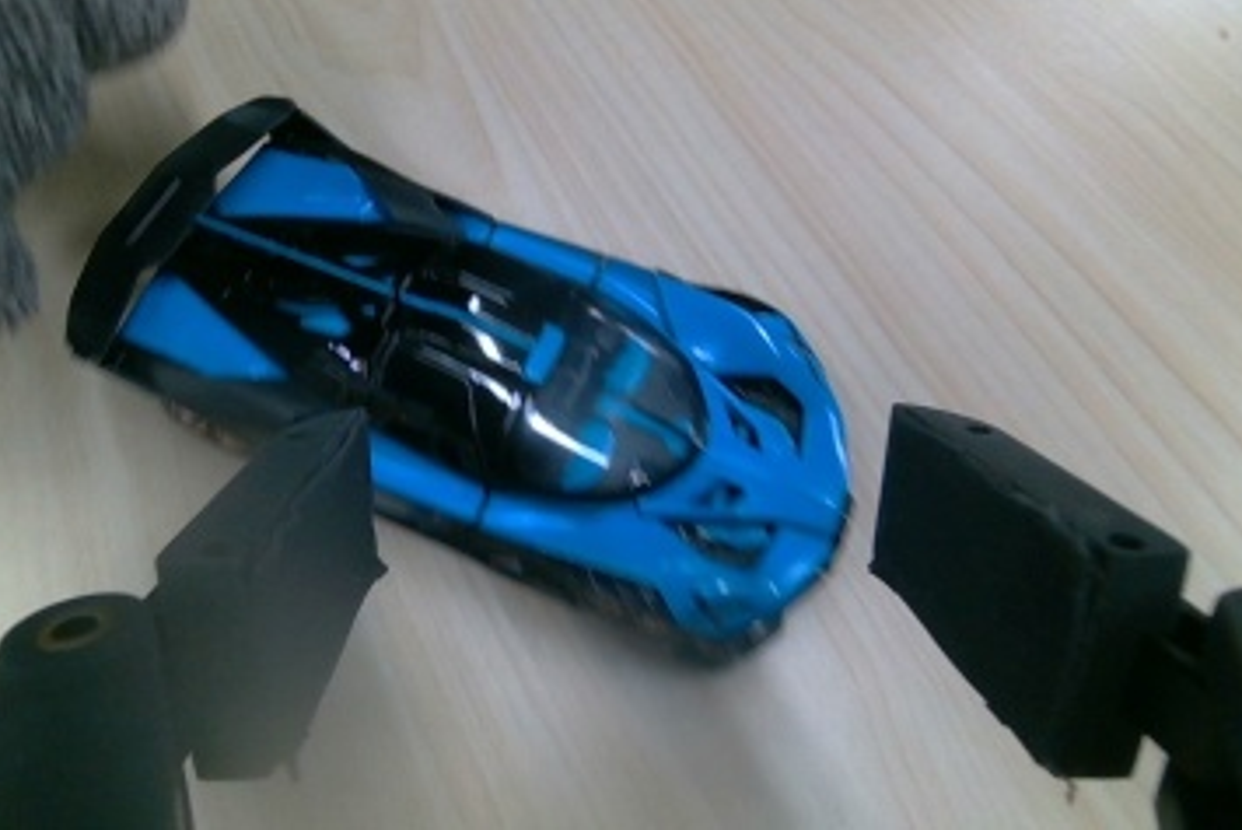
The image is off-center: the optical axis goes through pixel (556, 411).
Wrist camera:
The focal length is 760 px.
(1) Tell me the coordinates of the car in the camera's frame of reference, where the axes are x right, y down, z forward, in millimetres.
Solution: (9, 5, 136)
